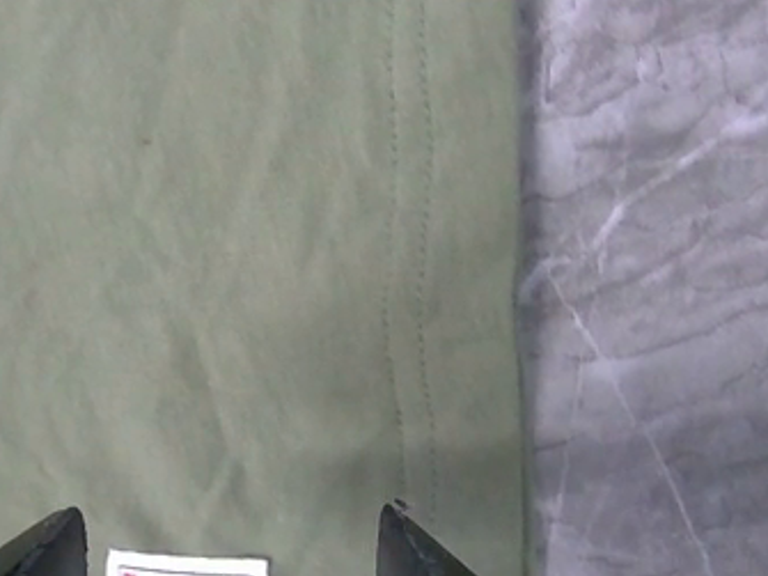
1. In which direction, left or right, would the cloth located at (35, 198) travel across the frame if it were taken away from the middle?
left
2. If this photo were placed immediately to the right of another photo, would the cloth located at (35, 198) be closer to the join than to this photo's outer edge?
yes
